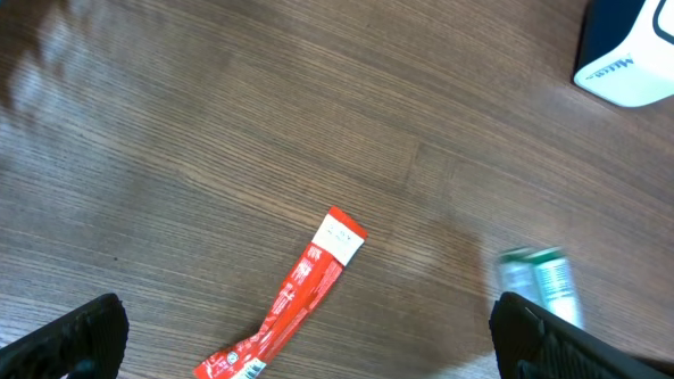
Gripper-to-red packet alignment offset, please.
51mm left; 140mm down

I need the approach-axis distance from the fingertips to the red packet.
90mm

